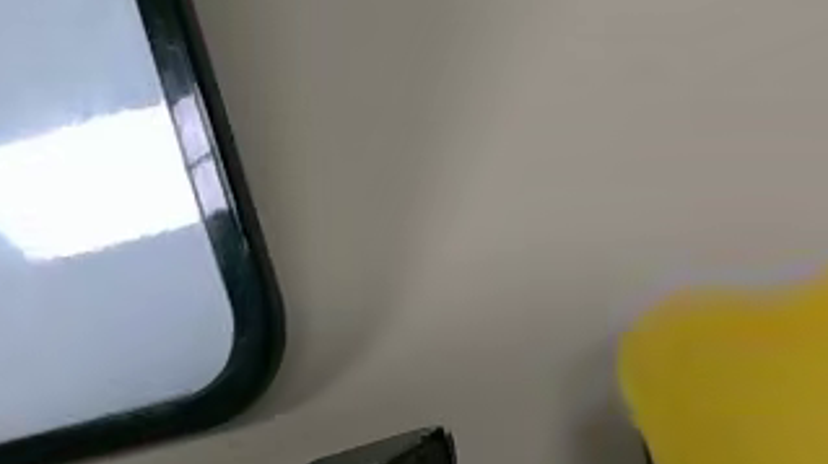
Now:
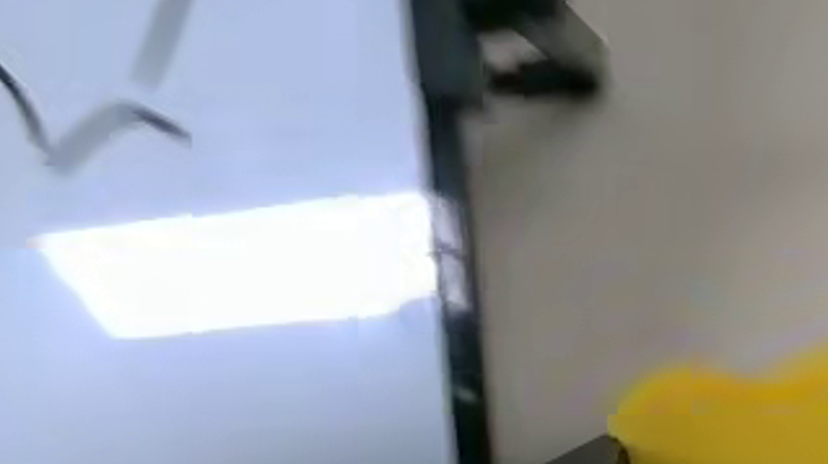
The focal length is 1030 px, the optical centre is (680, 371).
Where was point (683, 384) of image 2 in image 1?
moved
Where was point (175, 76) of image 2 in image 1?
out of view
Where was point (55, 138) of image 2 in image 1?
out of view
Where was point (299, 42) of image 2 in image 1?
out of view
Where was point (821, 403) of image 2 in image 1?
moved
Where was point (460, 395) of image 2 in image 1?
moved
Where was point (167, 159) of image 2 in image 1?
out of view
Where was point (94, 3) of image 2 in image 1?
out of view
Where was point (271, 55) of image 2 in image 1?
out of view
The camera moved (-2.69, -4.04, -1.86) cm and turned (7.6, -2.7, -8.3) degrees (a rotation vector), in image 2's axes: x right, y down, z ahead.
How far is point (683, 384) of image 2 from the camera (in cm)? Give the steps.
In image 1: it moved, so can't triangulate
Depth ≈ 9.6 cm
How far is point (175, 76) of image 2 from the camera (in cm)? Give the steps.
In image 1: out of view, so can't triangulate
Depth ≈ 14.7 cm
